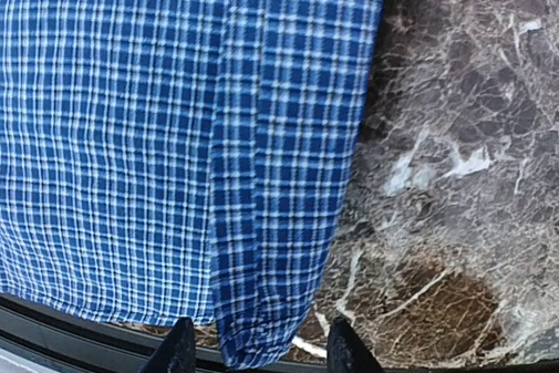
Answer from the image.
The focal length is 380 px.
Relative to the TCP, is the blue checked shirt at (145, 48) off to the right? no
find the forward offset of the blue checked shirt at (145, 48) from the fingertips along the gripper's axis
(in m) 0.051 m
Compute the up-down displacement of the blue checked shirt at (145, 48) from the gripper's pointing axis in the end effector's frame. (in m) 0.065 m up
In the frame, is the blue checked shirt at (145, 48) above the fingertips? yes
